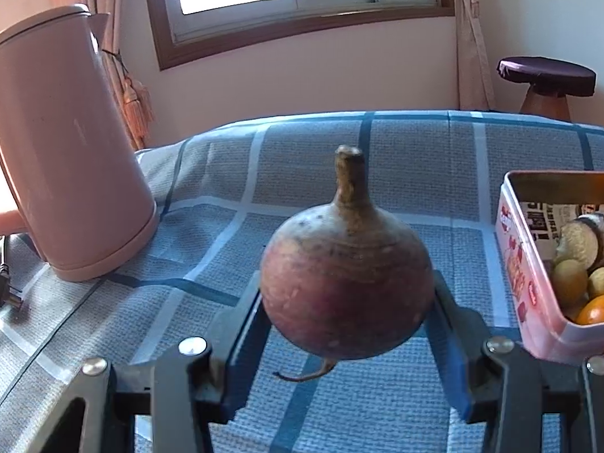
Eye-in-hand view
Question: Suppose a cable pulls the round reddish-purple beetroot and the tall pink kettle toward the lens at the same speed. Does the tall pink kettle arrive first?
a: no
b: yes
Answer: a

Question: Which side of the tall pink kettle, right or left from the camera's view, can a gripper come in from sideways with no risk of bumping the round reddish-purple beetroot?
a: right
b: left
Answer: b

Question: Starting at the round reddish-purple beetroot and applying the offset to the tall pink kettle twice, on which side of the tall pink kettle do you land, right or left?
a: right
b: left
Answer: b

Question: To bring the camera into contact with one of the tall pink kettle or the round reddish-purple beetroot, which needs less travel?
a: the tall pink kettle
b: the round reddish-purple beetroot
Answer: b

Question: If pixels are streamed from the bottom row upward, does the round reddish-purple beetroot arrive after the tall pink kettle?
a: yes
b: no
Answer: b

